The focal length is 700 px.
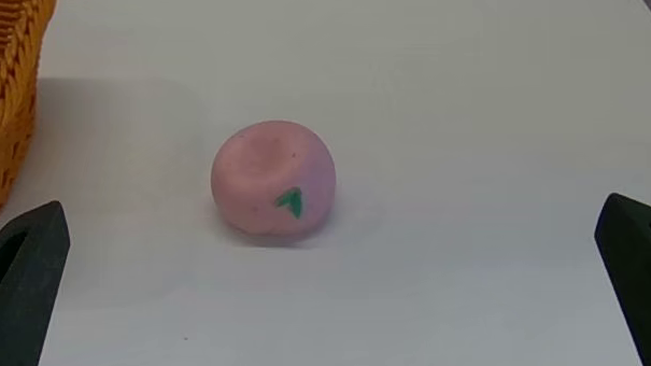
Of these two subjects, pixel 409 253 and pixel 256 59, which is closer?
pixel 409 253

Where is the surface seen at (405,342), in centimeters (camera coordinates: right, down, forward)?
(3.9, 8.0, 35.2)

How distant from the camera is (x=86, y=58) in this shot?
1.642ft

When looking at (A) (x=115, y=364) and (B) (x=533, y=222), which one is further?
(B) (x=533, y=222)

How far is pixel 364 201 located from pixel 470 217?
0.207 feet

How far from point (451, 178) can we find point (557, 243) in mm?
74

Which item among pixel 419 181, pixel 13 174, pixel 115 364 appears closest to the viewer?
pixel 115 364

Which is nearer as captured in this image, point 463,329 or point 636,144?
point 463,329

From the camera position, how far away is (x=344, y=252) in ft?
1.282

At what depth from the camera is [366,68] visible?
529mm

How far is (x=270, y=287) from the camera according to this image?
1.199 ft

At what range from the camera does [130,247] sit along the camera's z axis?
1.222 ft

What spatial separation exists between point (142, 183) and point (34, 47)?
0.099 m

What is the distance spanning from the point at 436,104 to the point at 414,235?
0.424ft

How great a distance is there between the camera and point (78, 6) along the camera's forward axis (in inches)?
21.80

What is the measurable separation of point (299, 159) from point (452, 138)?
0.148 meters

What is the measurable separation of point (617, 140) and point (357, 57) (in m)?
0.188

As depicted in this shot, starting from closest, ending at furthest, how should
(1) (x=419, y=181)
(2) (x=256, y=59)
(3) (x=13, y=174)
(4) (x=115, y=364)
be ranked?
(4) (x=115, y=364) → (3) (x=13, y=174) → (1) (x=419, y=181) → (2) (x=256, y=59)

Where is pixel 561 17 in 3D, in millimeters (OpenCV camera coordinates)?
(192, -135, 619)

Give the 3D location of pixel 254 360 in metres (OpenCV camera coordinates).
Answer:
(-0.034, 0.085, 0.331)

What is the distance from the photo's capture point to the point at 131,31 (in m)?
0.534

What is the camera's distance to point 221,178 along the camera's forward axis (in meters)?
0.374

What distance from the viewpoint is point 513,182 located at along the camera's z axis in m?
0.455
